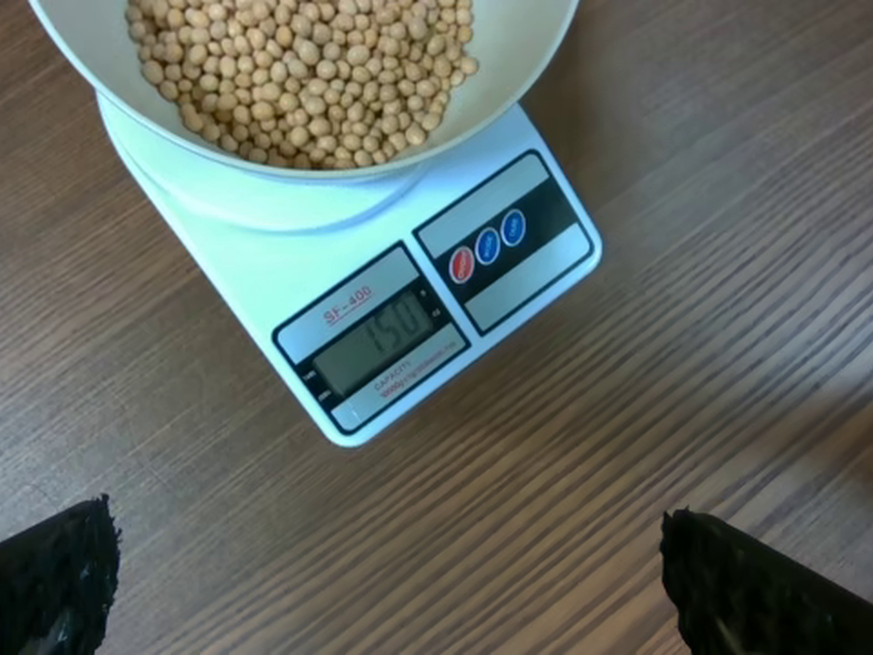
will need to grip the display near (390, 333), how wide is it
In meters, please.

0.020 m

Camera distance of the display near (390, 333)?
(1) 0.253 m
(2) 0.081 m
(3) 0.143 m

(1)

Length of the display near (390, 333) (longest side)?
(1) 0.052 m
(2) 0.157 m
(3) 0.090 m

(1)

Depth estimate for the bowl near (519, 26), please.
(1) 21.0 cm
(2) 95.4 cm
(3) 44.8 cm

(1)

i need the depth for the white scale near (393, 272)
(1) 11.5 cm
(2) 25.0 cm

(2)

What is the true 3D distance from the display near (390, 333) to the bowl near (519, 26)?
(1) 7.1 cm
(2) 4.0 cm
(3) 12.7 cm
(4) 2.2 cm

(3)

